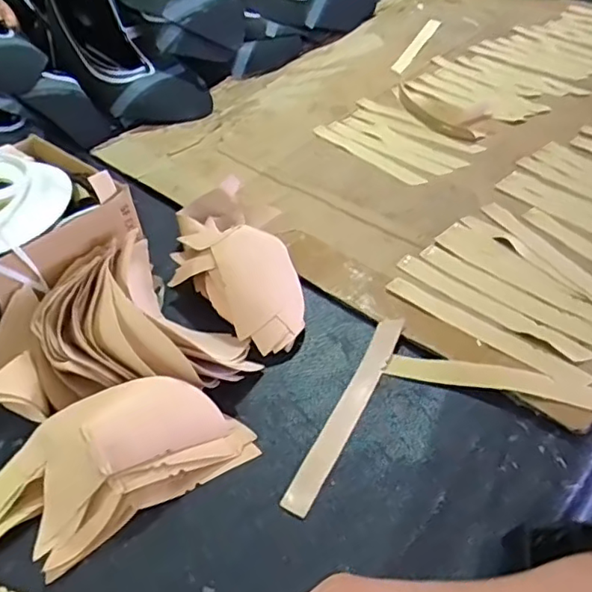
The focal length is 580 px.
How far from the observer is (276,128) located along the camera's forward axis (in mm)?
734

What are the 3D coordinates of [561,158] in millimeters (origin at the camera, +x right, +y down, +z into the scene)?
(287, -149, 627)

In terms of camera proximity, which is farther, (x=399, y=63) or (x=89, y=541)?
(x=399, y=63)

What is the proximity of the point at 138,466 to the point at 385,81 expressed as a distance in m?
0.622

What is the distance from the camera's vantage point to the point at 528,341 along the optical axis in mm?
453

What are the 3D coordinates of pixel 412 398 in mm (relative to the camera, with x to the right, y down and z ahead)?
(88, 77, 438)

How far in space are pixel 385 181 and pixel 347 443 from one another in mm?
315

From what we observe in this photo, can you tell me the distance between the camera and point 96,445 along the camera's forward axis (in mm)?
371

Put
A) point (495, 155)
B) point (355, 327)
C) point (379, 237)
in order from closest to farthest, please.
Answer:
point (355, 327) → point (379, 237) → point (495, 155)

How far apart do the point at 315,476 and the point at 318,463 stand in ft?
0.033

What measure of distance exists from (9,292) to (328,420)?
26.5 cm

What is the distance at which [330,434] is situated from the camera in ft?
1.388

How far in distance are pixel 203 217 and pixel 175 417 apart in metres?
0.238

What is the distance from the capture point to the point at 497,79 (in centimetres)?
77.2

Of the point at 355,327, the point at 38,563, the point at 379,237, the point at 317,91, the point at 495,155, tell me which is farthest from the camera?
the point at 317,91

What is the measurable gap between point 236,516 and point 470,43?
78.0 centimetres

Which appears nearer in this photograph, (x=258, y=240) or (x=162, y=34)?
(x=258, y=240)

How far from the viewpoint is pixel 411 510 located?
1.232 ft

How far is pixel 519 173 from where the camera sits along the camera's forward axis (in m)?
0.614

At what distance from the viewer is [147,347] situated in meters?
0.422

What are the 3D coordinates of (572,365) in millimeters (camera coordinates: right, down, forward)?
(205, 52, 430)

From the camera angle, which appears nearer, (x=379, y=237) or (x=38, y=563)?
(x=38, y=563)

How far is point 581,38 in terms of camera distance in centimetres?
83.4
